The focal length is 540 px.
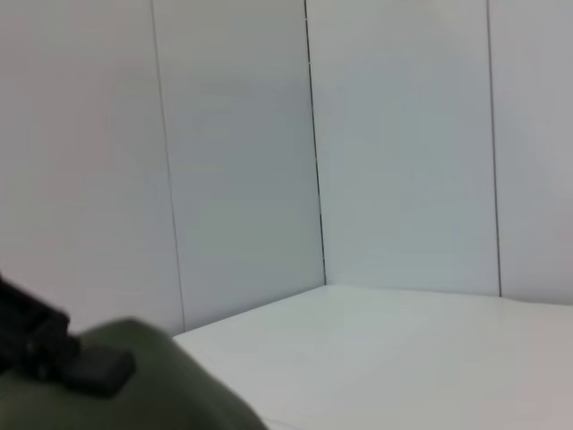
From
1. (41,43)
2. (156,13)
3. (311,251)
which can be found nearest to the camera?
(41,43)

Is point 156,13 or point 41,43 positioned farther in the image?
point 156,13

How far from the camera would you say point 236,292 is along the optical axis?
3.465 ft

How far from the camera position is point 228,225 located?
103.5cm

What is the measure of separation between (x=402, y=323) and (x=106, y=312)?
1.539ft

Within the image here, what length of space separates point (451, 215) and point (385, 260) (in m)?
0.178

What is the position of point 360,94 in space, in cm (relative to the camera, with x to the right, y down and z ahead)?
(14.2, -25.4, 112.9)

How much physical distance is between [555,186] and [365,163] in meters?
0.371

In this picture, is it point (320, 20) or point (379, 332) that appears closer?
point (379, 332)

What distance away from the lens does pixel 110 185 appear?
2.797 feet

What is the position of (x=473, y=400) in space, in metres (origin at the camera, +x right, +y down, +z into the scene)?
(0.187, 0.190, 0.564)

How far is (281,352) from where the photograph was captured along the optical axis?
783 mm

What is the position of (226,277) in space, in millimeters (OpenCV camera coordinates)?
(-124, 116, 1038)

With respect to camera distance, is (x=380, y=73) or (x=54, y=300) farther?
(x=380, y=73)

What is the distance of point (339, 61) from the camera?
1153 millimetres

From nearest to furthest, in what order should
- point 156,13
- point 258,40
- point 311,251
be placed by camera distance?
point 156,13 < point 258,40 < point 311,251

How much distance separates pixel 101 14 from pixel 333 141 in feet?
1.767

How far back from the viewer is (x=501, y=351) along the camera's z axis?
0.707 metres

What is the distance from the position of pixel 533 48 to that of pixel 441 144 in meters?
0.219

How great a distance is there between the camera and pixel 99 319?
84.4 cm

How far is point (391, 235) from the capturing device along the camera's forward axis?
112.2cm

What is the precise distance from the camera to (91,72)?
0.824m

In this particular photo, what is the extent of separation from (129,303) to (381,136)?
0.585 meters
